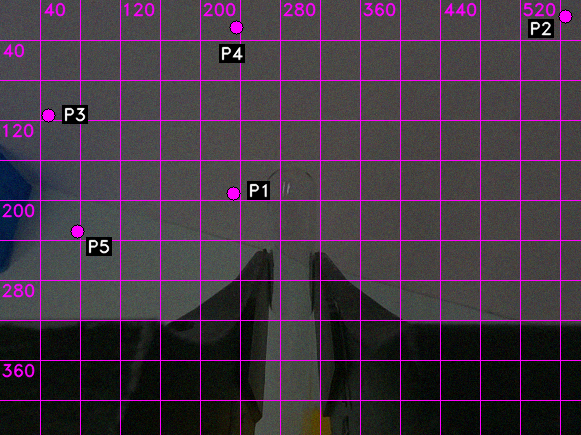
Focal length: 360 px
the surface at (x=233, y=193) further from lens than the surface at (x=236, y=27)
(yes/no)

yes

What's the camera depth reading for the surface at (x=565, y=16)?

about 16.6 cm

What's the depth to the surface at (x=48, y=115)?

about 40.7 cm

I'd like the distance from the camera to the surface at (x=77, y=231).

about 50.0 cm

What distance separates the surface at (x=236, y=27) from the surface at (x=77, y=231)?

about 40.5 cm

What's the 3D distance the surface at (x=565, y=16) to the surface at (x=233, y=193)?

about 29.3 cm

